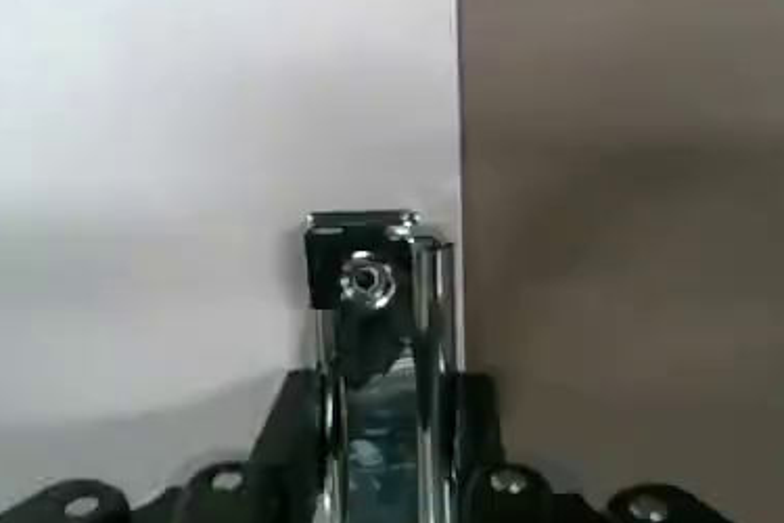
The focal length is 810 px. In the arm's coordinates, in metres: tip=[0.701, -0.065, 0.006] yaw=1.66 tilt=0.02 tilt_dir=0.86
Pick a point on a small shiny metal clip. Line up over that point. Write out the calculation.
Small shiny metal clip: at (375, 331)
Going straight down, the gripper lands at: (393, 417)
Error right in the image ≈ -0.003 m
Error up in the image ≈ 0.020 m
Image right, in the arm's axes = (cos(yaw), sin(yaw)) = (cos(1.66), sin(1.66)) = (-0.089, 0.996)
Image up, in the arm's axes = (-sin(yaw), cos(yaw)) = (-0.996, -0.089)
Move = error right × image right + error up × image up = -0.003 × (-0.089, 0.996) + 0.020 × (-0.996, -0.089) = (-0.020, -0.005) m
Target = tip + move = (0.701, -0.065) + (-0.020, -0.005) = (0.681, -0.070) m
Distance to move = √((-0.020)² + (-0.005)²) = 0.021 m
Already lined up (within 0.02 m)? 0.021 ≥ 0.02, so no
